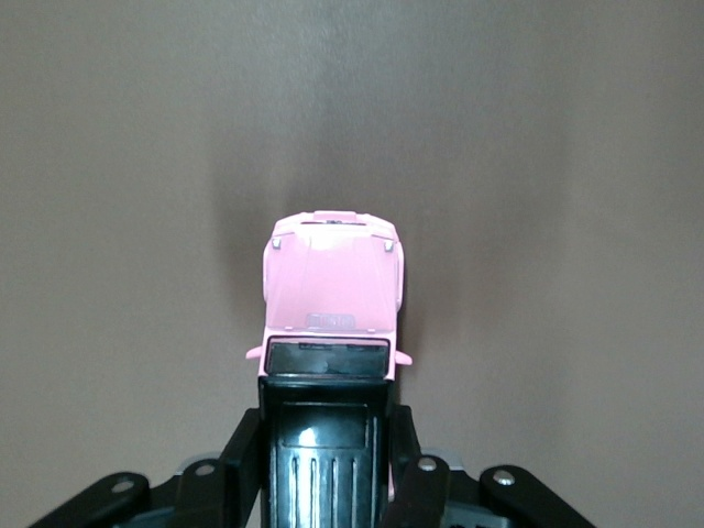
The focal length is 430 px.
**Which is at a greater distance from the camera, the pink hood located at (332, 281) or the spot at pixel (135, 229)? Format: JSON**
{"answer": "spot at pixel (135, 229)"}

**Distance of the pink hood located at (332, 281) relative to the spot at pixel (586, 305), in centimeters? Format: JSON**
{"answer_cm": 11.0}

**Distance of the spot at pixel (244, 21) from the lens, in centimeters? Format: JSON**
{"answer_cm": 16.6}

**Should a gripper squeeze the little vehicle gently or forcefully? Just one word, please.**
Gently

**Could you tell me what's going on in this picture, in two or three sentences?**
A small pink toy vehicle with a black top sits between the dark jaws of a gripper at the bottom of the view. Behind it is a plain, empty grayish surface with soft shadows. Nothing else is in sight.

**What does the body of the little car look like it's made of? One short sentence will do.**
It seems to be made of shiny plastic.

